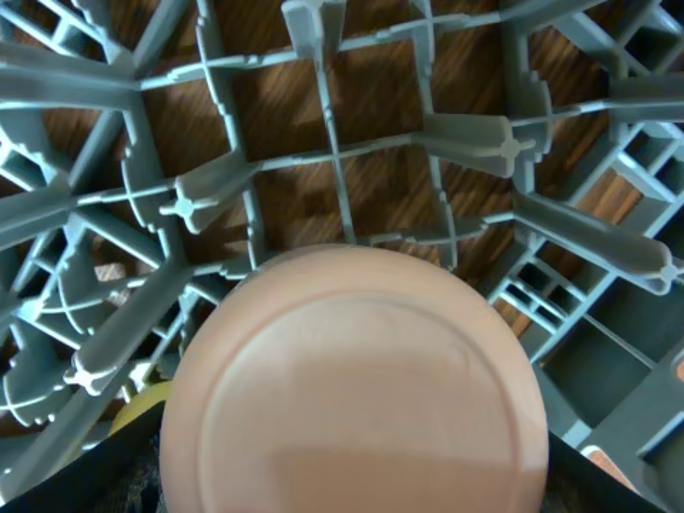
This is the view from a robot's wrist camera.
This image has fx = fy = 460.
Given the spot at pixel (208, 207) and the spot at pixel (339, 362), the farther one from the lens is the spot at pixel (208, 207).
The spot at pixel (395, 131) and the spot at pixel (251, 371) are 5 inches apart.
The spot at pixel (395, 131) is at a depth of 7 inches.
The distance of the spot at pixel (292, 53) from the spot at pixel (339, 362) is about 5 inches.
